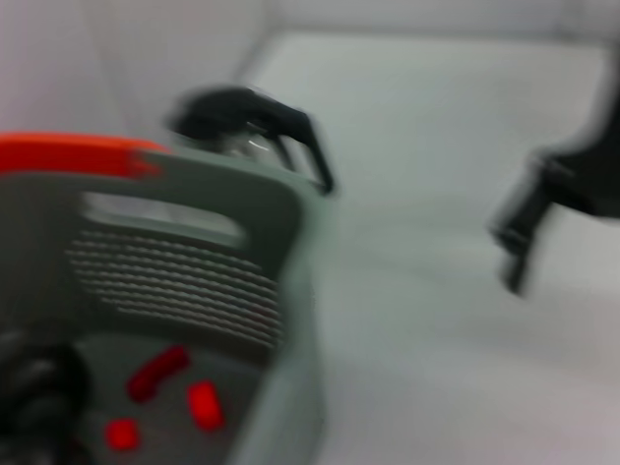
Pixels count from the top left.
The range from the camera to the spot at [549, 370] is 42 centimetres.
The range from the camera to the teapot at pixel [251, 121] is 50 centimetres.
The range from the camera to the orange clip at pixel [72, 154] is 36 centimetres.
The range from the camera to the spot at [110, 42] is 50 centimetres.
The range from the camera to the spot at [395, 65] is 75 centimetres.
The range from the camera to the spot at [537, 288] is 48 centimetres.
